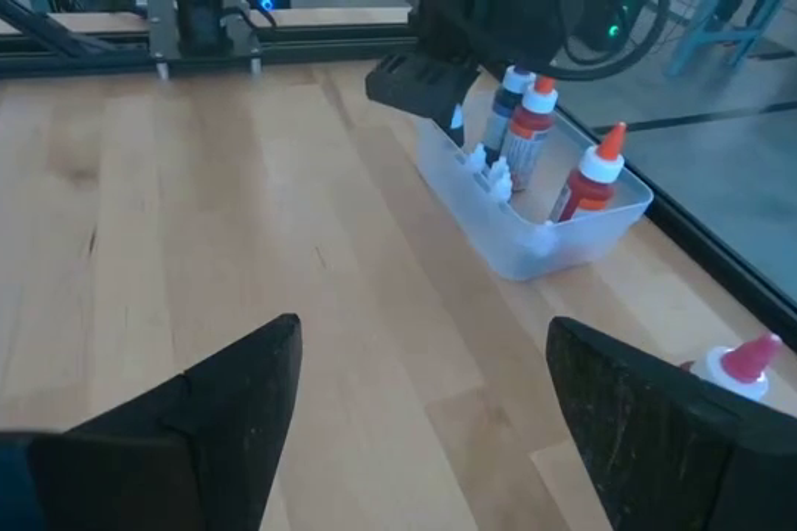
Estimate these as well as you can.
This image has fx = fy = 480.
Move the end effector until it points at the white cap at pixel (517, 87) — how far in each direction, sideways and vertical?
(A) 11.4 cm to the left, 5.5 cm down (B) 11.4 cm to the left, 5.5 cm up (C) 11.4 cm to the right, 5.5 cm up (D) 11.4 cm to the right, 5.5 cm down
(C) 11.4 cm to the right, 5.5 cm up
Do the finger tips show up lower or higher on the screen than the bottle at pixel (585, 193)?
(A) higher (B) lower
(B) lower
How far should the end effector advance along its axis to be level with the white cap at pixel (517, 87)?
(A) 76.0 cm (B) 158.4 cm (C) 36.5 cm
(C) 36.5 cm
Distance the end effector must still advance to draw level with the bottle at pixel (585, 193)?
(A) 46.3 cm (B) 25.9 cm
(B) 25.9 cm
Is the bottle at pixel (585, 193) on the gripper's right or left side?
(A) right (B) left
(A) right
